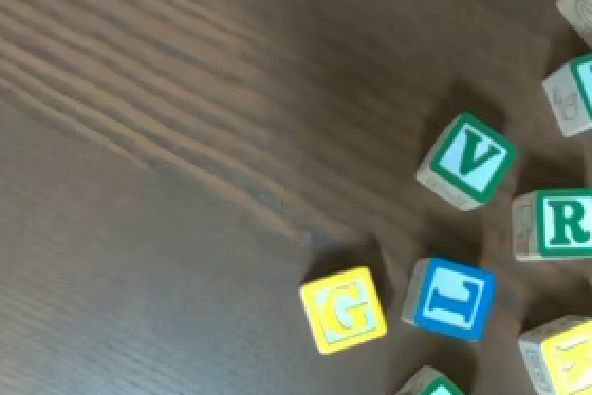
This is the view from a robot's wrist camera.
(1) Which way should a wrist camera swing, right or left, to re-center its view from the blue-edged block at pixel 453,290 to the yellow cube at pixel 339,298?
Solution: left
(2) If a divider is placed between the blue-edged block at pixel 453,290 and the yellow cube at pixel 339,298, on which side of it in the image does the yellow cube at pixel 339,298 end up, right or left?
Solution: left
